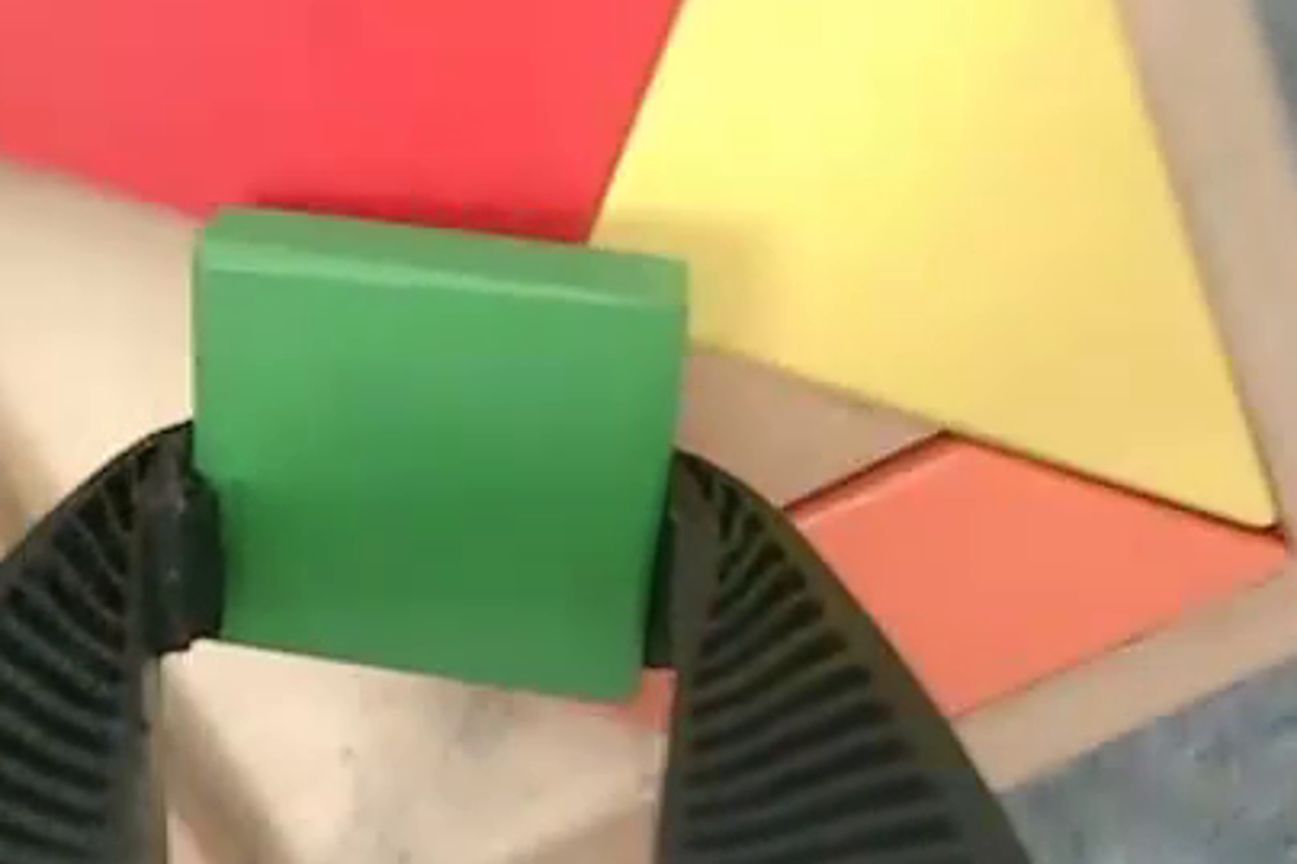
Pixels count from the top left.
(1) A sideways reach starts at the green square and ends at the yellow triangle. Which image direction is that, right or left? Return JSON.
Solution: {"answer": "right"}
(2) In the camera view, does sliding the green square toward the yellow triangle mean moving it right or left? Return JSON.
Solution: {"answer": "right"}
